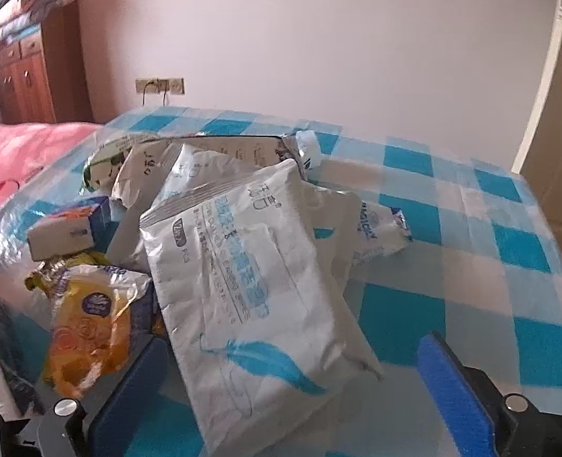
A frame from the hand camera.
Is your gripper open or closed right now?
Open
What's the z-distance of the spot at (241, 300) from the camera (millimetres)? Answer in a sentence.
From the lens, the spot at (241, 300) is about 135 mm away.
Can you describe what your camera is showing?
A pile of mostly white and silvery packets and wrappers, with an orange-yellow packet and a small box on the left, lies on a blue and white checked surface in front of a plain pale wall.
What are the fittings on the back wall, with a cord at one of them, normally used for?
Supplying electrical power
What's the length of the vector from the spot at (241, 300) to the yellow wrapper at (92, 322) (millimetres)? Answer in a sentence.
As the crow flies, the spot at (241, 300) to the yellow wrapper at (92, 322) is 74 mm.
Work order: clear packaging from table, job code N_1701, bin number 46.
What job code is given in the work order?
N_1701
Tell me if the yellow wrapper at (92, 322) is farther away than the surface at (561, 196). (yes/no)
No.
